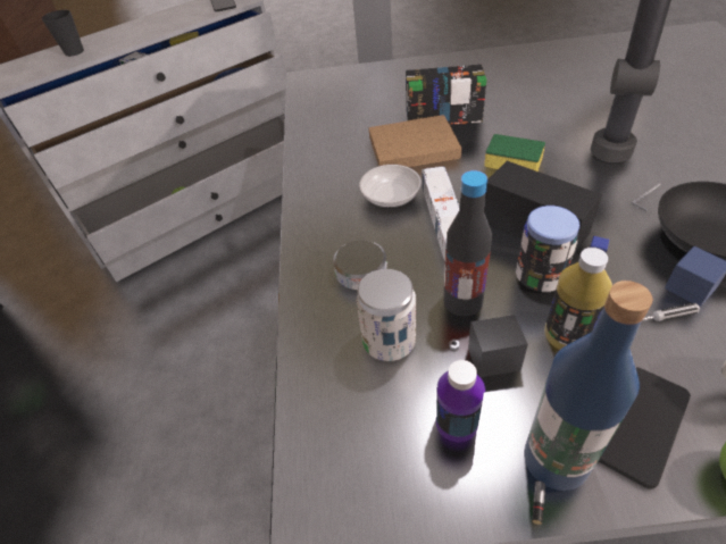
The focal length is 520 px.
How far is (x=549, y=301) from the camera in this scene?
77.6 cm

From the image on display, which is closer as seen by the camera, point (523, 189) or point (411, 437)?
point (411, 437)

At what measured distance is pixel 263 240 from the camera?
1.955 meters

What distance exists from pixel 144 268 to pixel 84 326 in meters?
0.288

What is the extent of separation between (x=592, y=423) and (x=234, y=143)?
1.820 m

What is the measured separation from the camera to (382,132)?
3.540 feet

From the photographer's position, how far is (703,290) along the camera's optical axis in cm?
72.5

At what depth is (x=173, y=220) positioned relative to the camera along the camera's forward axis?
5.893 feet

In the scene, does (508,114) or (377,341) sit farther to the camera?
(508,114)

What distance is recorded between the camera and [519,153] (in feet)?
3.184

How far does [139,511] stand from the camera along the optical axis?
1306 mm

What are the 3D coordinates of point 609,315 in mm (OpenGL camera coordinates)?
(193, -34, -406)

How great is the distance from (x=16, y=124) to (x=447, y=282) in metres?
1.347

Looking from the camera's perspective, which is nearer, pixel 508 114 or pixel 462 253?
pixel 462 253

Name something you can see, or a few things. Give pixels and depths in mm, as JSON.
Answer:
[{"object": "phone", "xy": [648, 430], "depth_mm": 622}, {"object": "bottle", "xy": [467, 249], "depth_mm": 670}, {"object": "box", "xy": [532, 193], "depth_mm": 817}, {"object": "battery", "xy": [539, 502], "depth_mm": 575}]

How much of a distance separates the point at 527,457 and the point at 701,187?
0.574m

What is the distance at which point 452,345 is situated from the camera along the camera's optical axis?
729 millimetres

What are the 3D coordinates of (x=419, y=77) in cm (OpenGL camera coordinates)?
(11.8, 40.4, -107.6)
